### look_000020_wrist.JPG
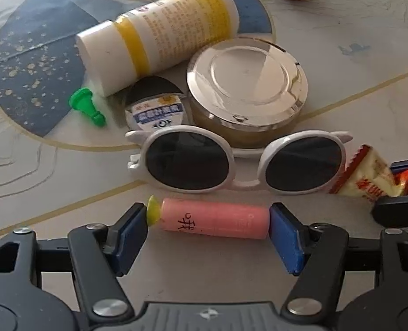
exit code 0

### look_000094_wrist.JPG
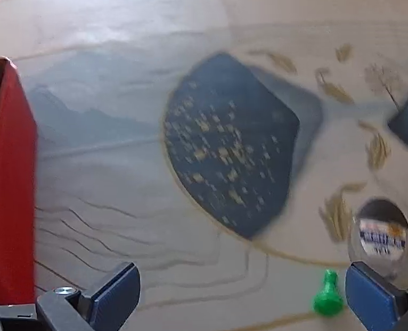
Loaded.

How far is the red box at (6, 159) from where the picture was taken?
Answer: Roughly 214 mm
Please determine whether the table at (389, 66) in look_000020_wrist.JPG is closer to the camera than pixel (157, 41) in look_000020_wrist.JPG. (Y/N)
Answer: N
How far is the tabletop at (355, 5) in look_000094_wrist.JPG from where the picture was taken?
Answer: Roughly 430 mm
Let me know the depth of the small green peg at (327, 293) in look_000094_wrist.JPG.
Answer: Roughly 198 mm
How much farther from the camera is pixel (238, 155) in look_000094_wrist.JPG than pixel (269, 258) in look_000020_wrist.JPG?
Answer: 110 mm
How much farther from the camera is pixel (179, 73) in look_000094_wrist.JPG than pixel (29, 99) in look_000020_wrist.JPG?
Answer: 129 mm
